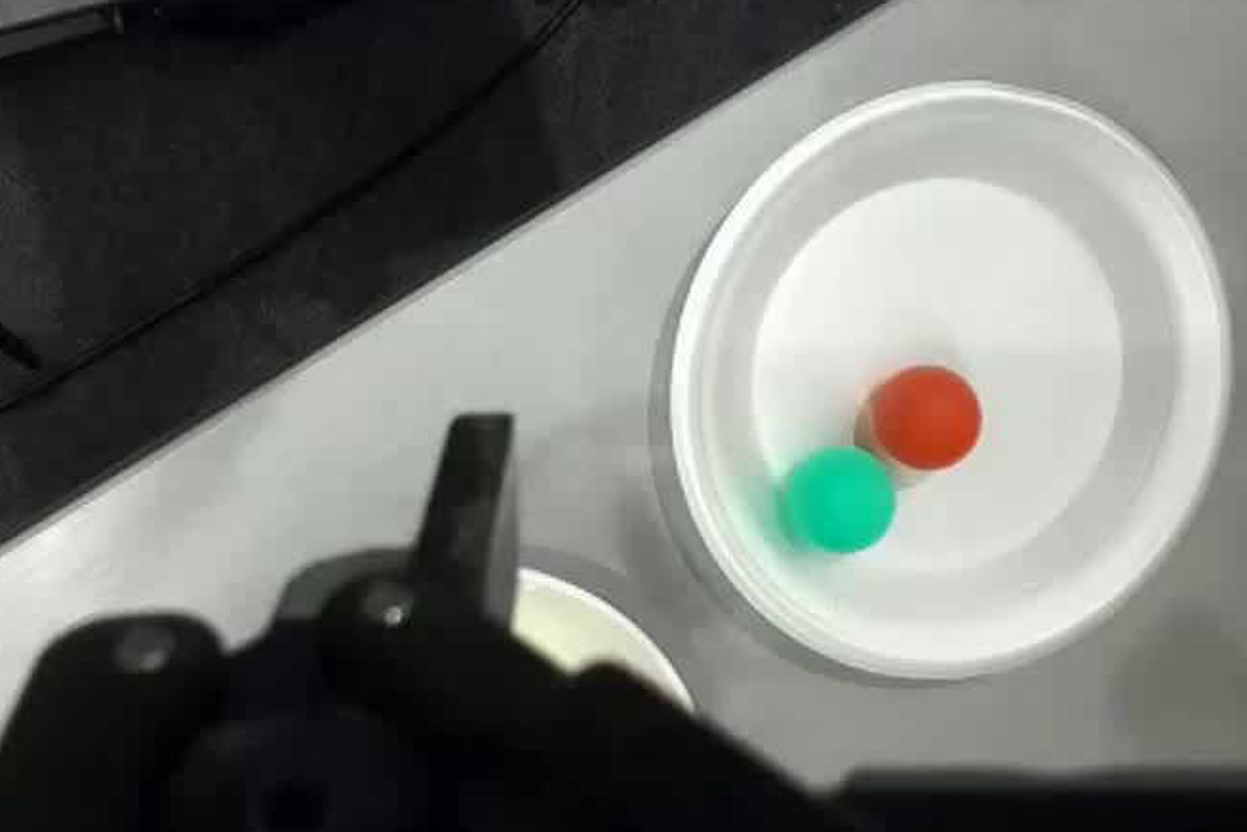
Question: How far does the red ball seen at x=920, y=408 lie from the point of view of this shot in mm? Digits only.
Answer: 502

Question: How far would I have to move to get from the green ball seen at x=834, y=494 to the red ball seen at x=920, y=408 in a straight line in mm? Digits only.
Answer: 44

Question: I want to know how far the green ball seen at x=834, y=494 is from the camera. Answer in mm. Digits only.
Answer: 496

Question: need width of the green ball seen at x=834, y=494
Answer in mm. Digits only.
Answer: 40

